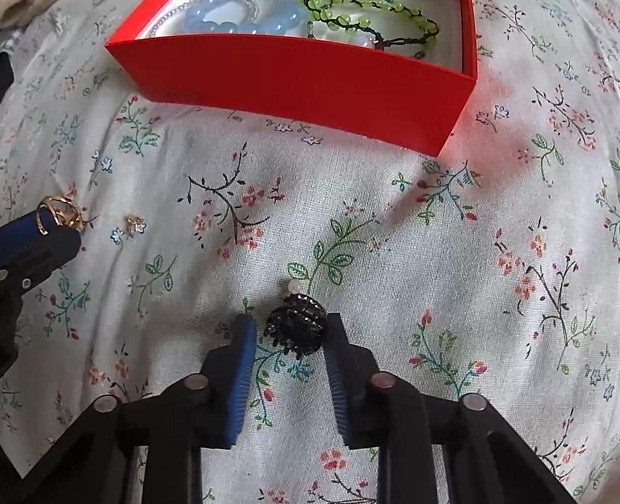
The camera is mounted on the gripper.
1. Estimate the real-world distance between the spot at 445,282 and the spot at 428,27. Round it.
12 cm.
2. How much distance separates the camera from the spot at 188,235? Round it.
14 cm.
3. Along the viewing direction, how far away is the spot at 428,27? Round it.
11 cm.
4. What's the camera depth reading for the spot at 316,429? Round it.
12 cm.
